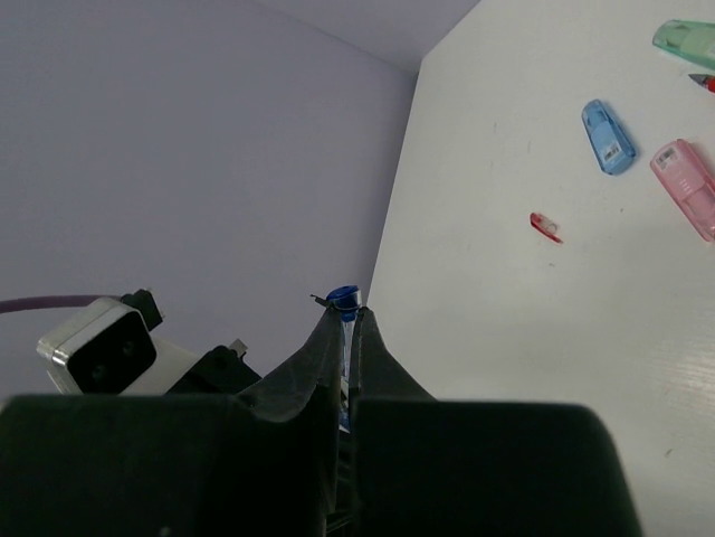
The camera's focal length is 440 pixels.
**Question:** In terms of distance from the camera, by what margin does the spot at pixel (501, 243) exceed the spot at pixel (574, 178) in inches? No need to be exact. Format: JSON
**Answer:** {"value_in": 3}

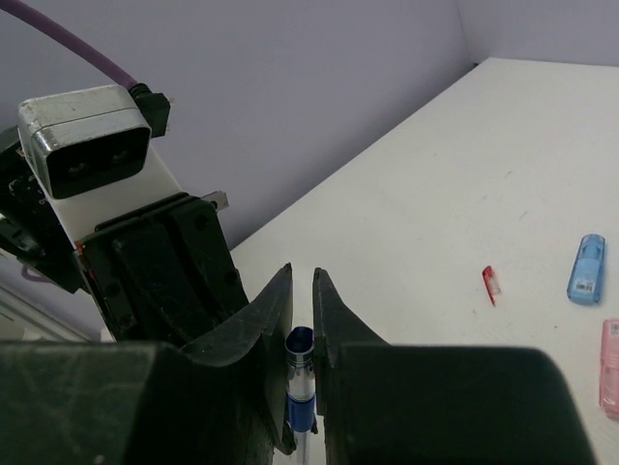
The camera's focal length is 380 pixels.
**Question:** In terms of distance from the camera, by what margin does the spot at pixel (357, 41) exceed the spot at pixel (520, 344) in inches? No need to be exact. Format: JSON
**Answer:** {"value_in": 14}

